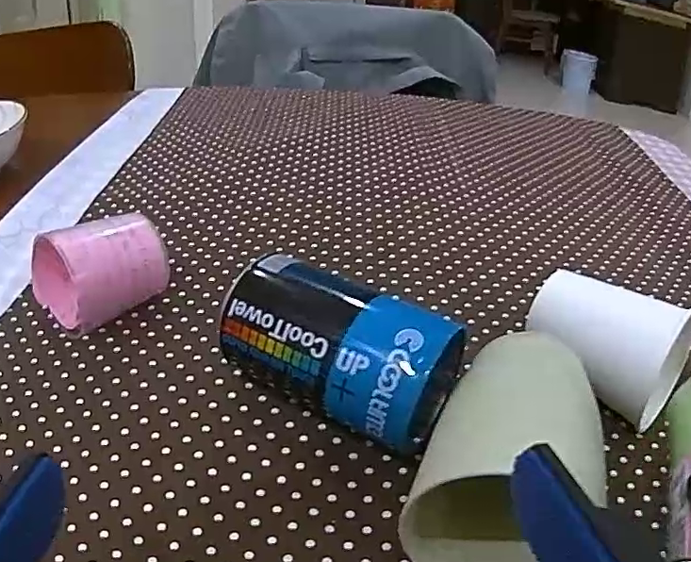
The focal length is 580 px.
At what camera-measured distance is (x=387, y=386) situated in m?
0.23

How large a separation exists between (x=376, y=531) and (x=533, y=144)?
0.47 meters

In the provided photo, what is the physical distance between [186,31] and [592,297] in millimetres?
2136

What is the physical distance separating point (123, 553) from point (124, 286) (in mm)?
144

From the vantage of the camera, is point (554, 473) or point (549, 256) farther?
point (549, 256)

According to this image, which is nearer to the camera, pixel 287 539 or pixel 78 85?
pixel 287 539

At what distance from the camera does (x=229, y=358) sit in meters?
0.28

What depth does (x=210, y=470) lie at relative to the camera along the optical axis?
0.765 feet

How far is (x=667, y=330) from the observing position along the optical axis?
249mm

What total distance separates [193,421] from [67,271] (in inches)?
4.43

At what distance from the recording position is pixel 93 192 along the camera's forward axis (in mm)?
426

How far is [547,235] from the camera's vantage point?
41.4 centimetres

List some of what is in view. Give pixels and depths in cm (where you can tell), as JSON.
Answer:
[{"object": "white paper cup", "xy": [611, 357], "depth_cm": 26.6}, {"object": "pale green cup", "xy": [507, 466]}, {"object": "pink cup", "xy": [97, 285], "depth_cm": 27.8}, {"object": "brown dotted tablecloth", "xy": [281, 192], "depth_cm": 44.0}]

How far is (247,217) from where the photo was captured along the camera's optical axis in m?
0.41

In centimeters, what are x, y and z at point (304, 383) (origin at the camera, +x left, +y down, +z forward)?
(1.8, 4.5, 25.2)

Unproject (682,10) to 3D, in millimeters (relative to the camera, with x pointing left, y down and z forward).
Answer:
(-2267, -1754, 3064)

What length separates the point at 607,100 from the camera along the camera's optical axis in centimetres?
332.5

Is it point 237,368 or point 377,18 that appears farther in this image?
point 377,18
